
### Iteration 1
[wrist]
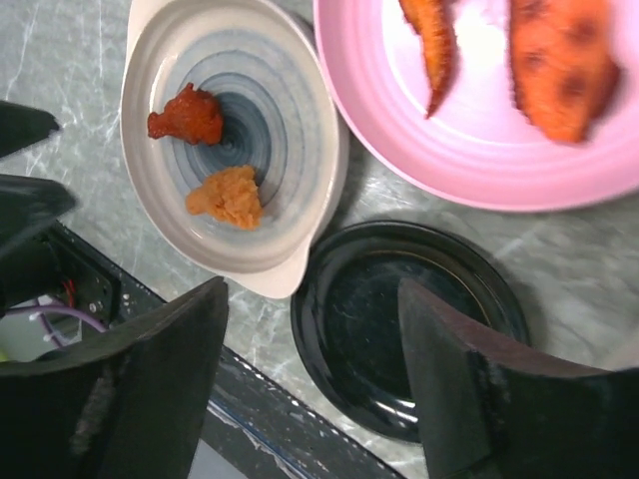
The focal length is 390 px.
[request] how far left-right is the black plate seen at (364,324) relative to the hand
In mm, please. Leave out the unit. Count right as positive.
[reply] +30
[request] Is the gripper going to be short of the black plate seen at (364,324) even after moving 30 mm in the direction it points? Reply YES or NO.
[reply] YES

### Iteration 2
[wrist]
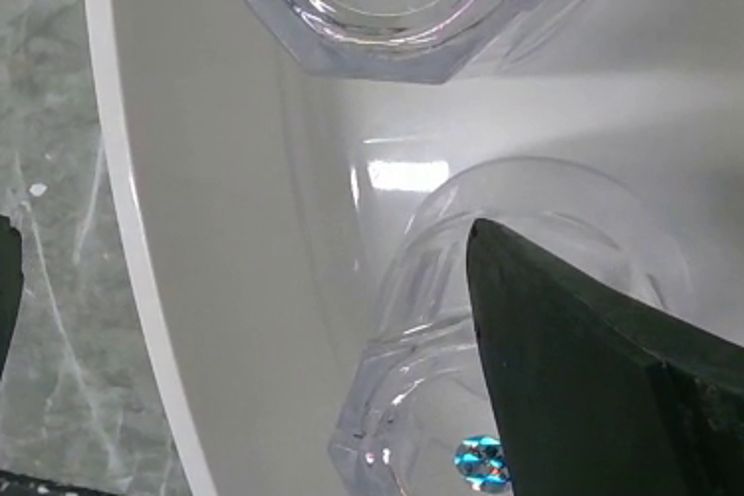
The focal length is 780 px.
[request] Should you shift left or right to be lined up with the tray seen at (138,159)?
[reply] left

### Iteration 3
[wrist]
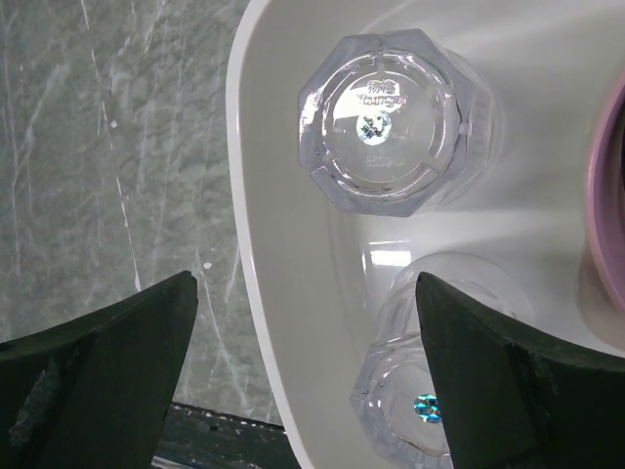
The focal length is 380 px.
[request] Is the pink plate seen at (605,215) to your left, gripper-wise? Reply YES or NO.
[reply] NO

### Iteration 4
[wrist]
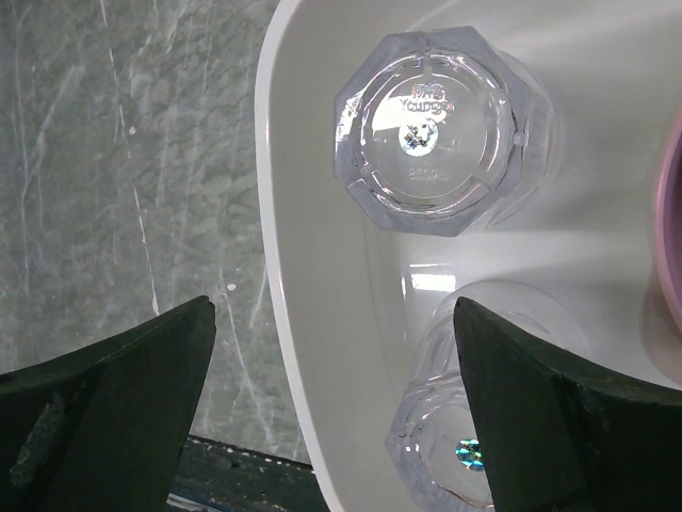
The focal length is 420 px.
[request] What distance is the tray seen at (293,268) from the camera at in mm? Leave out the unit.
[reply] 186

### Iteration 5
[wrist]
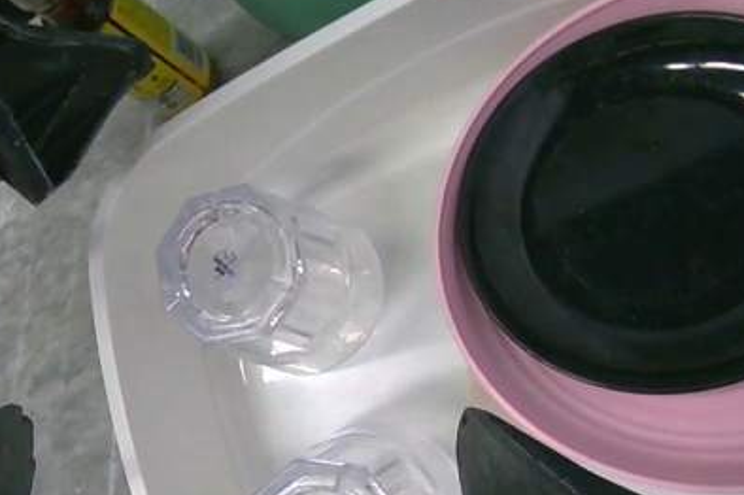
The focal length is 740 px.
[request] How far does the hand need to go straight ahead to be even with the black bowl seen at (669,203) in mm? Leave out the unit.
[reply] 146
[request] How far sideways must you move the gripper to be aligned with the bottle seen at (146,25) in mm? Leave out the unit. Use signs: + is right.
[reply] -55
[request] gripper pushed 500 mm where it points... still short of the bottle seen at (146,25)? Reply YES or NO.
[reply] NO
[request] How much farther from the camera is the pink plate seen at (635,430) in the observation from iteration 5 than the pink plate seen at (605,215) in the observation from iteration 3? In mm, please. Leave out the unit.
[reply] 131
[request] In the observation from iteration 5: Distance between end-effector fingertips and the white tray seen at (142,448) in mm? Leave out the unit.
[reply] 188
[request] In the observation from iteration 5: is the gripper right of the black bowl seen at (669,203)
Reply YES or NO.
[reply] NO
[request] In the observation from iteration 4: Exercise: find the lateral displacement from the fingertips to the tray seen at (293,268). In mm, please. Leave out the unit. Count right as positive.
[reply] -20
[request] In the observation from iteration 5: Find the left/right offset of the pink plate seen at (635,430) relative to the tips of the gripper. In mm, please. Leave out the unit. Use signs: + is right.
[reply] +148
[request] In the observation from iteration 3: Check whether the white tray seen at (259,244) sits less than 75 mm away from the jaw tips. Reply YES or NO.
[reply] YES
